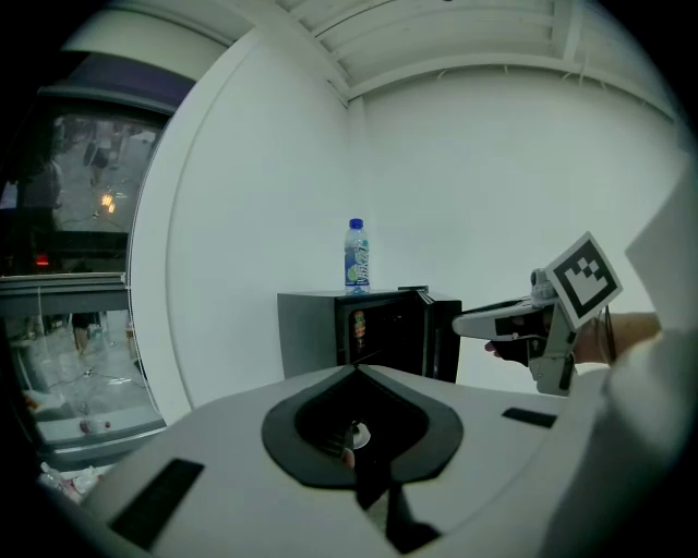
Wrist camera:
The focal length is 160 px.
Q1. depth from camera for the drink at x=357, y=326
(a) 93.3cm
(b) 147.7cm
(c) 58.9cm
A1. (c) 58.9cm

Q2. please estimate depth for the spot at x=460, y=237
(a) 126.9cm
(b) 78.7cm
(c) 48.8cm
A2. (b) 78.7cm

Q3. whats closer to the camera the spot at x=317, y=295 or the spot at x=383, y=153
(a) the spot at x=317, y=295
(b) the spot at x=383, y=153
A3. (a) the spot at x=317, y=295

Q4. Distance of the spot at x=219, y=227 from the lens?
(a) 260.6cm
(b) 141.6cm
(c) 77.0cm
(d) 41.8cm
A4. (d) 41.8cm

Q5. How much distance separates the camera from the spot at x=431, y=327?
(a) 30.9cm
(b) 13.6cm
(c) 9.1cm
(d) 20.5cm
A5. (d) 20.5cm

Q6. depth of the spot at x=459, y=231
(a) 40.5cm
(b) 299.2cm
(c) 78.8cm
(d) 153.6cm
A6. (c) 78.8cm

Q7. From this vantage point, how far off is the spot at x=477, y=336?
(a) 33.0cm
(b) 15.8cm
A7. (b) 15.8cm

